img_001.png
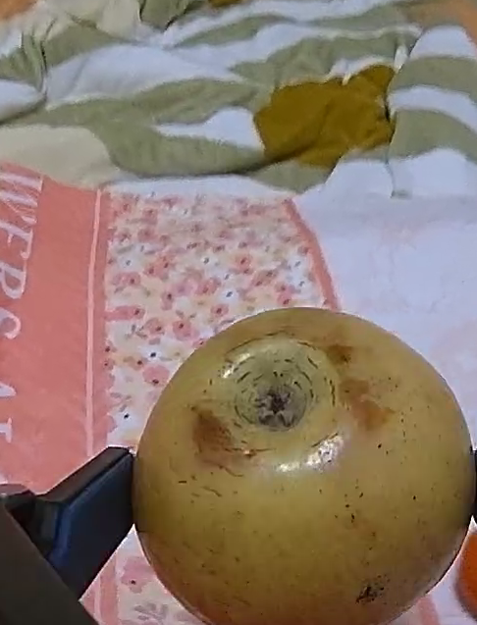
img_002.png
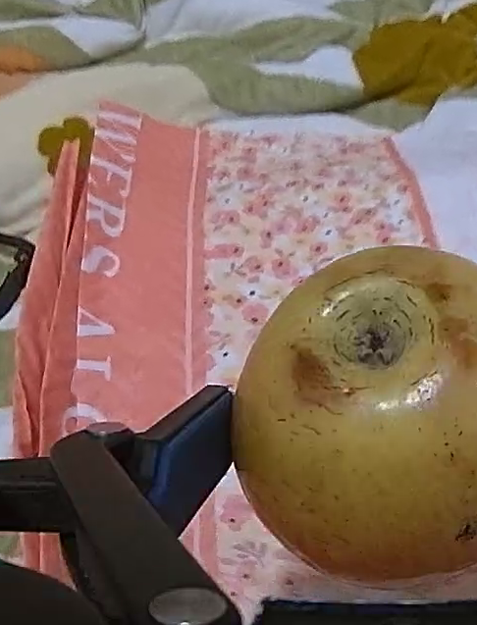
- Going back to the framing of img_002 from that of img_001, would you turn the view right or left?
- Left.
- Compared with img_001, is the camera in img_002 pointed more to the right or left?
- Left.
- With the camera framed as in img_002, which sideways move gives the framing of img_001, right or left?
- Right.
